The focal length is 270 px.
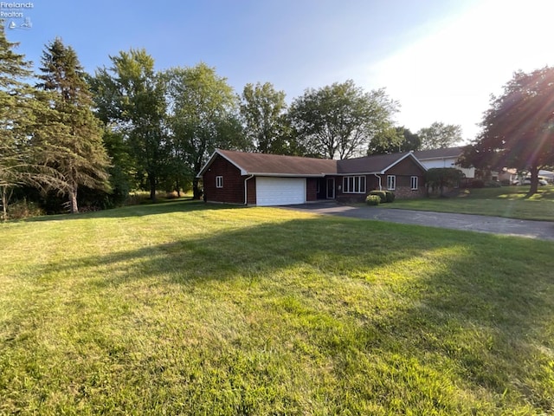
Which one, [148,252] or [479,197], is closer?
[148,252]

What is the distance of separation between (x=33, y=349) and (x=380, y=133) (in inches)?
1597

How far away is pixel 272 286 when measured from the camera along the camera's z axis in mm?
3785

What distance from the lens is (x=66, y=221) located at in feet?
36.5

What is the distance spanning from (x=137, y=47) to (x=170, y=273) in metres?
32.0

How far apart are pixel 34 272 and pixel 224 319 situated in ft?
12.5

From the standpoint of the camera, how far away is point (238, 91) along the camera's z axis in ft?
124

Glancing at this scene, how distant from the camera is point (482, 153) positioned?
26047mm

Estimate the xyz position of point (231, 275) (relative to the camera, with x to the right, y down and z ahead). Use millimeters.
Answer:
(-714, 1055, 4238)

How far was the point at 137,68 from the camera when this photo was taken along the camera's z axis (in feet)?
89.9

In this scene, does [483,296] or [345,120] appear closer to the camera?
[483,296]

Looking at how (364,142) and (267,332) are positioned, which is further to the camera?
(364,142)

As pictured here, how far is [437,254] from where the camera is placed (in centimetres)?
534

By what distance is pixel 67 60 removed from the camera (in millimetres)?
16188

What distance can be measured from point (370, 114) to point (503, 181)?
21.9 meters

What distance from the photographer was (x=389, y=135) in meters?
37.5

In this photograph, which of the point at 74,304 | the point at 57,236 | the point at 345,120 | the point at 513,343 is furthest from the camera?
the point at 345,120

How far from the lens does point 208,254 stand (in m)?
5.39

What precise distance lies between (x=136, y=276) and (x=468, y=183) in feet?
119

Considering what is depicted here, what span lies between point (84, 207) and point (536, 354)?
76.5 ft

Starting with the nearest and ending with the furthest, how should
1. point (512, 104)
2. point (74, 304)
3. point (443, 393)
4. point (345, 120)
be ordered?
point (443, 393), point (74, 304), point (512, 104), point (345, 120)

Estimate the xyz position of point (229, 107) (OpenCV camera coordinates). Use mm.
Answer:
(-5600, -11970, 32000)

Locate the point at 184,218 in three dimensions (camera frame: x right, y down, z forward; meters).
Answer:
(-3.75, 0.44, 10.97)
